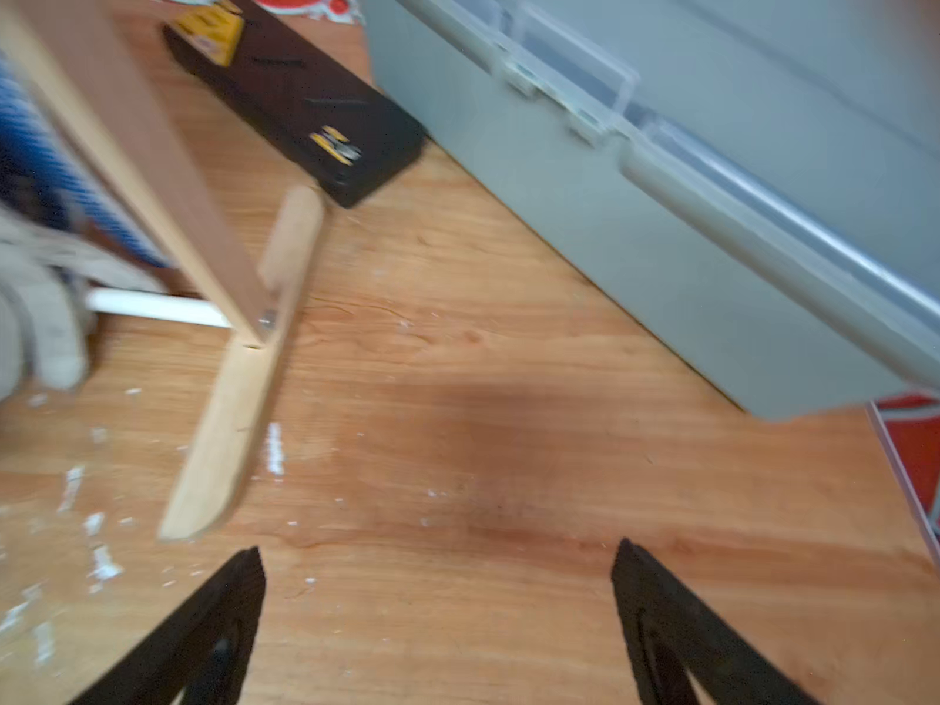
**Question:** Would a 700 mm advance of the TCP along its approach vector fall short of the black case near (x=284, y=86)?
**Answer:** No.

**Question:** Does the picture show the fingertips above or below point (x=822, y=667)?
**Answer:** Above.

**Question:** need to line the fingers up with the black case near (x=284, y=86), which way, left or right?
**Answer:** left

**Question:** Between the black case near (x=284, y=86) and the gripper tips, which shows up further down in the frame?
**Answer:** The gripper tips.

